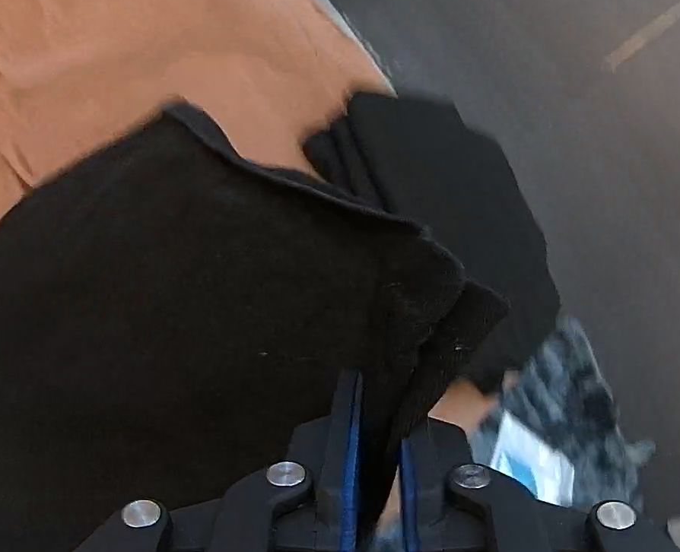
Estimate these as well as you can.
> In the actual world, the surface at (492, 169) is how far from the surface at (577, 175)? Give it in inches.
28.8 inches or so.
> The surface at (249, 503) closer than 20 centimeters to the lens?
yes
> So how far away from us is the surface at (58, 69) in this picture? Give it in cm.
The surface at (58, 69) sits about 30.6 centimeters away.
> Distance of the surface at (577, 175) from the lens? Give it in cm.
The surface at (577, 175) sits about 107.9 centimeters away.
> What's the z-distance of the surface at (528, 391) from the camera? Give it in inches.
43.4 inches from the camera.
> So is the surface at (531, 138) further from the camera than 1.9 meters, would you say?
no
